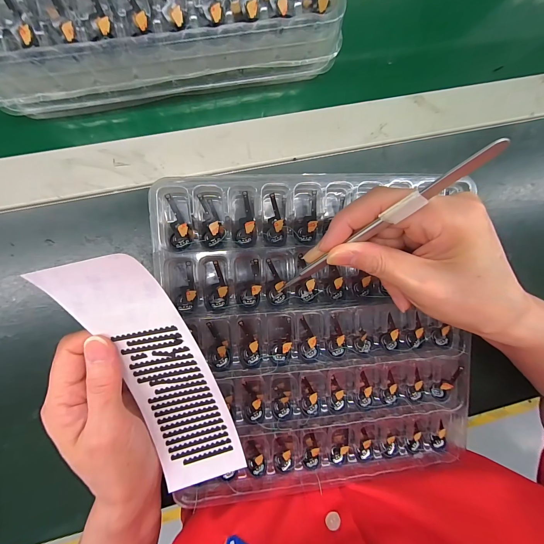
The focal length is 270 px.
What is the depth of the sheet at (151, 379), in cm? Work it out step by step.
Edge pixels: (75, 262), (221, 476)
Actual size ≈ 17.2 cm
Size in pixels = √((221 - 75)² + (476 - 262)²) = 259 px
Depth = focal length × actual size / size in pixels = 270 × 17.2 / 259 = 17.9 cm
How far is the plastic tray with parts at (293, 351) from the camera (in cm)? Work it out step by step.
Edge pixels: (308, 173), (308, 486)
Actual size ≈ 26.0 cm
Size in pixels = 486 - 173 = 313 px
Depth = focal length × actual size / size in pixels = 270 × 26.0 / 313 = 22.4 cm
